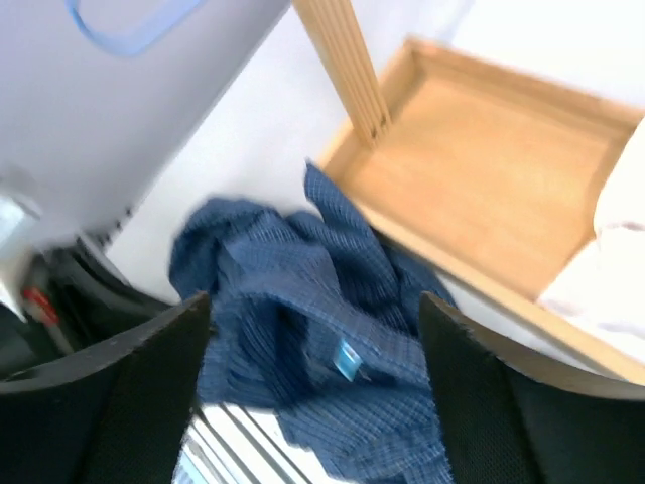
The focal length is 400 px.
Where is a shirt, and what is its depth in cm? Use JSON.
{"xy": [293, 293], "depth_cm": 29.7}
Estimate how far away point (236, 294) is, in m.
0.314
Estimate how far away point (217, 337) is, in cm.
31.7
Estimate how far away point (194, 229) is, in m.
0.522
